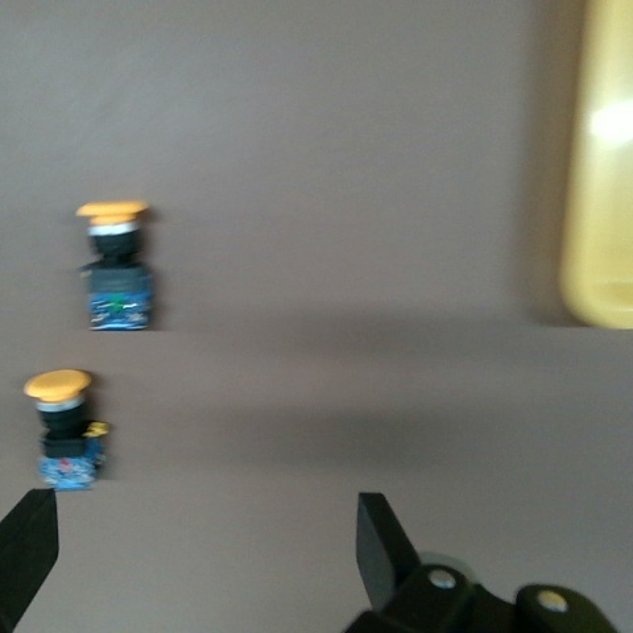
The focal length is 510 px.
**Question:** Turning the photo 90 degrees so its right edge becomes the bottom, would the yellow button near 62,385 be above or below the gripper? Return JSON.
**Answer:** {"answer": "above"}

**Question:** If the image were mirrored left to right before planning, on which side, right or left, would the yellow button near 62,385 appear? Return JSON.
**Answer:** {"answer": "right"}

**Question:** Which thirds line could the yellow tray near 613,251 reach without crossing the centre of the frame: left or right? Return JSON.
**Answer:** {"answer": "right"}

